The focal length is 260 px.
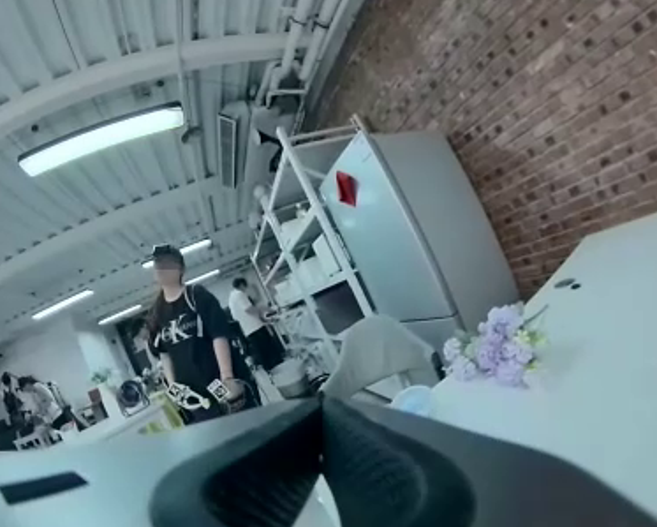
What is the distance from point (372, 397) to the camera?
205.9cm

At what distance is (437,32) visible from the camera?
1109mm

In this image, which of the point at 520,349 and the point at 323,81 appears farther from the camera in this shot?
the point at 323,81

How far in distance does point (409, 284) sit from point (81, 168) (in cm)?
301.8

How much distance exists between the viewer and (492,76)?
1.007 metres

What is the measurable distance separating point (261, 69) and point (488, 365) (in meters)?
2.684

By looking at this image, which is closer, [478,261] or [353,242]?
[478,261]

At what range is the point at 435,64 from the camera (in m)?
1.217

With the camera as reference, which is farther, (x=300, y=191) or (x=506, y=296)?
(x=300, y=191)

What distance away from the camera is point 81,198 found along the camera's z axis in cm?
225.6

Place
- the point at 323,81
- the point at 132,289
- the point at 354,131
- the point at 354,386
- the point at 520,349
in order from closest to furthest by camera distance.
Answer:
1. the point at 520,349
2. the point at 354,386
3. the point at 354,131
4. the point at 323,81
5. the point at 132,289

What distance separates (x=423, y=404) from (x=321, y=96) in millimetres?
2522

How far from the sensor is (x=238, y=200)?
409.6 centimetres

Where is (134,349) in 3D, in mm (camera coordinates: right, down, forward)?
(-3362, 1498, 3884)

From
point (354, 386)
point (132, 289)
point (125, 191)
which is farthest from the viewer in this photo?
point (132, 289)

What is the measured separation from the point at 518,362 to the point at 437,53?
1566mm

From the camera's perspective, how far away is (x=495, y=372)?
1.322 ft

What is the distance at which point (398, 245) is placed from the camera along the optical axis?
1148mm

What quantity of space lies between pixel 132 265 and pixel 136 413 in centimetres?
363.9

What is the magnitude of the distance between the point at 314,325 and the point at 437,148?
1864mm

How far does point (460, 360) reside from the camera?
45.0 cm

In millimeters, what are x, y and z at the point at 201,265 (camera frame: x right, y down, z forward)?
(-2180, 28, 4307)

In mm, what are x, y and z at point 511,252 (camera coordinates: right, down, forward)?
(1002, -60, 1296)
